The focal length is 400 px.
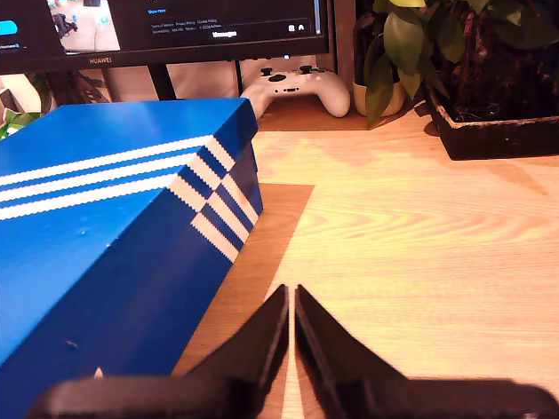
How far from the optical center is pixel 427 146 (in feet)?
1.496

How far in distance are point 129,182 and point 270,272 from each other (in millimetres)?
137

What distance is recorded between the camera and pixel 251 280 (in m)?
0.325

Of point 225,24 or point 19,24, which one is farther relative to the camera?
point 19,24

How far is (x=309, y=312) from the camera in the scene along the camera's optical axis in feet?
0.352

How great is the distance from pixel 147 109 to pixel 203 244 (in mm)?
139

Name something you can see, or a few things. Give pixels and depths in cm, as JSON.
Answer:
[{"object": "box", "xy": [128, 227], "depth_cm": 20.4}]

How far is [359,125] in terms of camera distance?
525 mm

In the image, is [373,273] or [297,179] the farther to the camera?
[297,179]

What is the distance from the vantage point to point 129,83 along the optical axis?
0.686m

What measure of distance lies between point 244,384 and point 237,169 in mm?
272

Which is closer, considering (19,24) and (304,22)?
(304,22)

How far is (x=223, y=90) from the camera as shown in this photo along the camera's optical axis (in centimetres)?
65.7

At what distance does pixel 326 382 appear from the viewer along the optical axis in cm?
7.8

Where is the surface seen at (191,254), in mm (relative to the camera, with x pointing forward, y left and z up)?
(269, 58, -30)

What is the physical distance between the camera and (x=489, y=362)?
240 millimetres

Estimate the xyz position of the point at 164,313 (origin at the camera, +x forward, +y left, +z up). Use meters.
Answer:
(0.246, 0.069, -0.063)

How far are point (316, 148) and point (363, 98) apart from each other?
0.329ft
